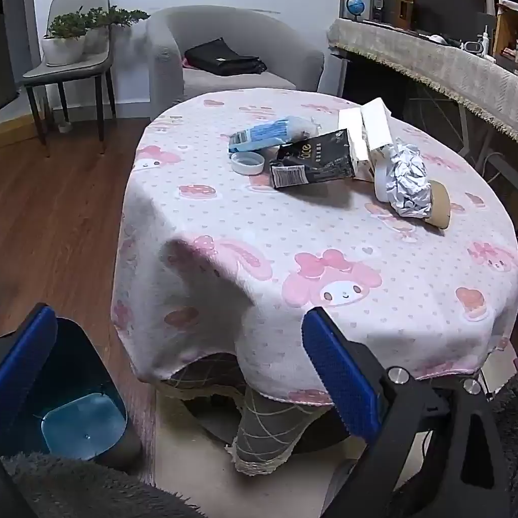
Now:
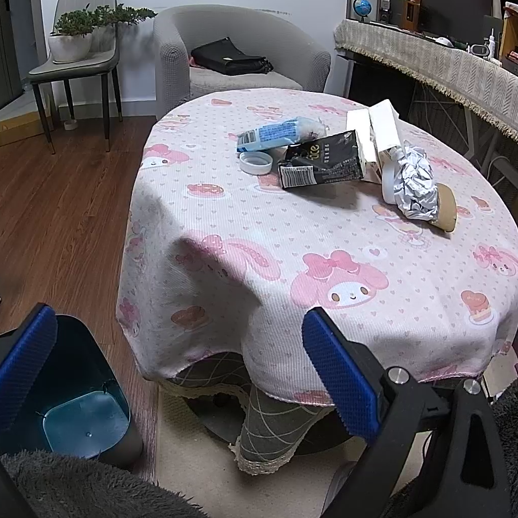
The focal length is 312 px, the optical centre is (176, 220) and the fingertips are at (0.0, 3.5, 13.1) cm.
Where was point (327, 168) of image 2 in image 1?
[318, 168]
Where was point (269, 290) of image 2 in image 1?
[261, 290]
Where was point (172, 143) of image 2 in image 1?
[164, 145]
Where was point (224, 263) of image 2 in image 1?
[215, 264]
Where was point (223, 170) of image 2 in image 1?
[214, 171]
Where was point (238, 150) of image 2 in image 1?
[230, 151]
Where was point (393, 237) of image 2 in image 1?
[386, 235]
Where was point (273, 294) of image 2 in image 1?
[265, 294]
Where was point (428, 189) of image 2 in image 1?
[421, 187]
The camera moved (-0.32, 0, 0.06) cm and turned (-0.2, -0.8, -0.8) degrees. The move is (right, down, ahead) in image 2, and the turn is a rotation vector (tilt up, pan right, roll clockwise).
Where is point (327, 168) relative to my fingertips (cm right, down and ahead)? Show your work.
Match in image 1: (318, 168)
Lens distortion: too large to triangulate
Depth ≈ 21.7 cm
Right of the camera ≈ 11.5 cm
Down from the camera ≈ -4.0 cm
From the fingertips = (right, down, depth) - fingertips = (11.5, -4.0, 21.7) - (0.0, 3.5, 13.1) = (11.5, -7.5, 8.6) cm
Would the fingertips close on that exact spot? no
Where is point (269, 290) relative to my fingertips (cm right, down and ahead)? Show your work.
Match in image 1: (261, 290)
Lens distortion: small
Without the rotation = (261, 290) rotated by (0.2, 0.8, 0.8) degrees = (265, 290)
Shift in x = 265 - 269 = -4 px, too small to triangulate
Depth ≈ 17.4 cm
Right of the camera ≈ 5.4 cm
Down from the camera ≈ 4.1 cm
From the fingertips = (right, down, depth) - fingertips = (5.4, 4.1, 17.4) - (0.0, 3.5, 13.1) = (5.4, 0.6, 4.3) cm
Would the fingertips close on that exact spot? no
